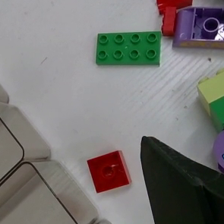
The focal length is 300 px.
Any idea how wide the small red square brick at [109, 171] is?
About 1.3 in
Tell me how far into the scene the flat green plate at [128, 48] sits, measured from the camera.
About 11.6 in
What is the direct line distance between the flat green plate at [128, 48] and the small red square brick at [109, 171]?
About 4.8 in
0.9 in wide hole, the flat green plate at [128, 48] pass or not
No
Please, the length of the flat green plate at [128, 48]?
About 2.5 in
